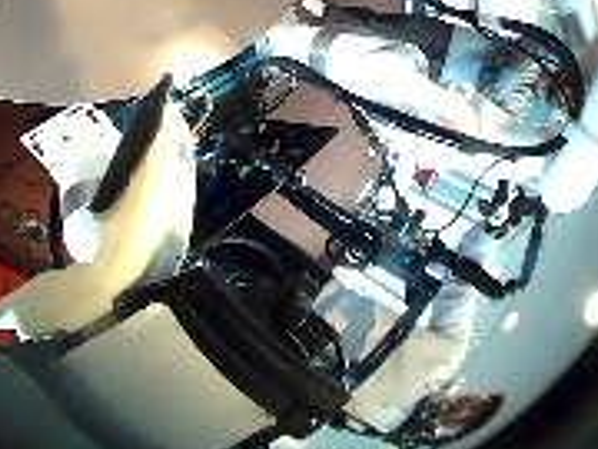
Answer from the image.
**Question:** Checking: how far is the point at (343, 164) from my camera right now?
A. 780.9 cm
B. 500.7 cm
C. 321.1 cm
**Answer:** C

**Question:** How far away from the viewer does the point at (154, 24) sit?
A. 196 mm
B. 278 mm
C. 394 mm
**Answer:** A

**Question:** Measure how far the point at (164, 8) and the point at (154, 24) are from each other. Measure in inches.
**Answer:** 1.0 in

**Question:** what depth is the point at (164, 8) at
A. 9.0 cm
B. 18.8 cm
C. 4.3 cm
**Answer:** B

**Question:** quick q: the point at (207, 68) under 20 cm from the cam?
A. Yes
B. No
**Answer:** B

